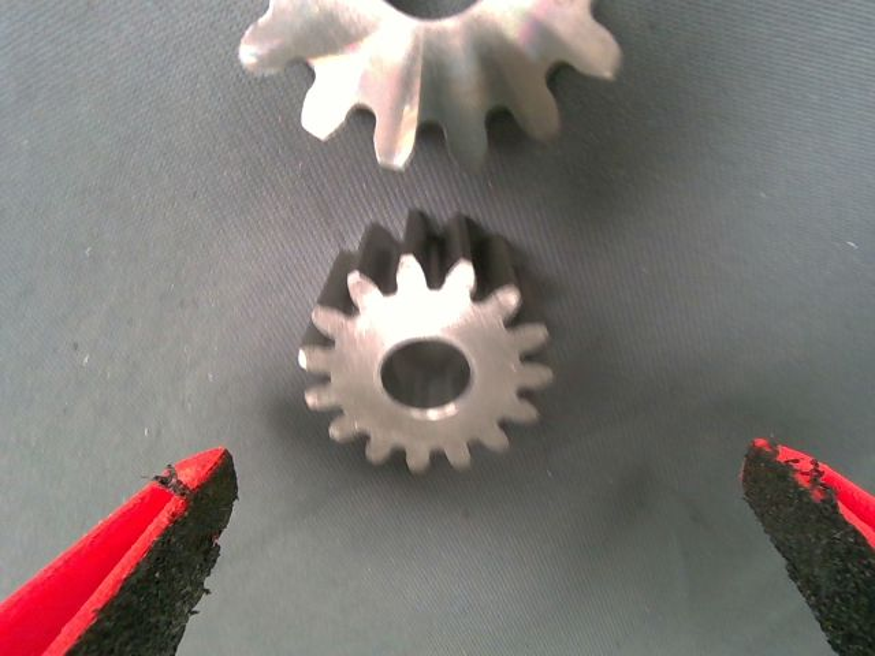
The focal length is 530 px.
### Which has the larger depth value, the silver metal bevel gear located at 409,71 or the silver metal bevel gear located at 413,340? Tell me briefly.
It would be the silver metal bevel gear located at 413,340.

